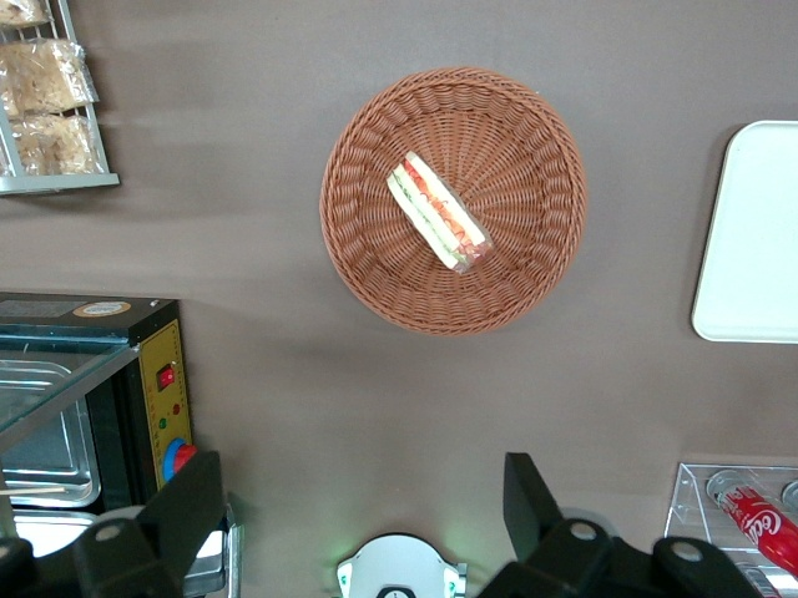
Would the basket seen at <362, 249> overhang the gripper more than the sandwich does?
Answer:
Yes.
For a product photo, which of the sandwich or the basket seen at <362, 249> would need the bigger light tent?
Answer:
The basket.
